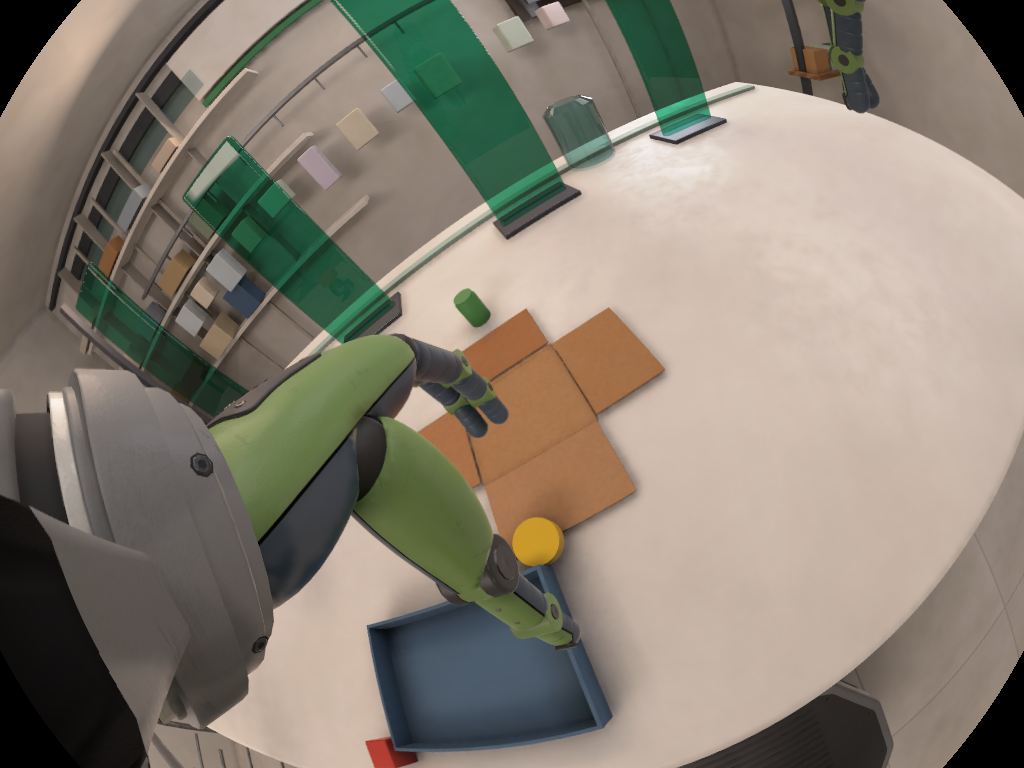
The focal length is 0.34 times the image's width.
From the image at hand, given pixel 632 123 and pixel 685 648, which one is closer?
pixel 685 648

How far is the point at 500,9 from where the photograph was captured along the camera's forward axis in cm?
129.0

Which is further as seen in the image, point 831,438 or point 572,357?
point 572,357

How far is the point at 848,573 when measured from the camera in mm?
146

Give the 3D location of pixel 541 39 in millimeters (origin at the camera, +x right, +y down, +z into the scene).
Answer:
(197, -2296, 1500)

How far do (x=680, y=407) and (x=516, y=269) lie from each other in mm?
370

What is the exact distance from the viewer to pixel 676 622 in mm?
203

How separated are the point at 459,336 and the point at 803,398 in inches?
18.30

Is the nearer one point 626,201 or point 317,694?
point 317,694

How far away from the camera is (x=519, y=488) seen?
335 mm

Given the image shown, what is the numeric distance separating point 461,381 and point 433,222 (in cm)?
244.6

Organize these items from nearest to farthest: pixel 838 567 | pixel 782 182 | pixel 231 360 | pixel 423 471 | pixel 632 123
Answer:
pixel 423 471
pixel 838 567
pixel 782 182
pixel 632 123
pixel 231 360

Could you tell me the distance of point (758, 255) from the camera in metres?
0.34

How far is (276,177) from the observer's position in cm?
164.7

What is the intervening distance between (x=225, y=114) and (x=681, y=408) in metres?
2.80

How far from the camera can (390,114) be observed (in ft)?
5.42

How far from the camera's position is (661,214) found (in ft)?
1.52

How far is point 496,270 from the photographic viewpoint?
592mm

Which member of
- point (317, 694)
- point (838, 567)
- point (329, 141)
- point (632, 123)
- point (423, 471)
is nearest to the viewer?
point (423, 471)

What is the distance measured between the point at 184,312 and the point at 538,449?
9.212 ft

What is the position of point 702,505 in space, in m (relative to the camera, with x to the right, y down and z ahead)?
(0.157, 0.100, 0.245)

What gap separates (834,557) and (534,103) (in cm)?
265.7

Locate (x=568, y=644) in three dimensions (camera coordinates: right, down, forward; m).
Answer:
(0.025, 0.115, 0.122)
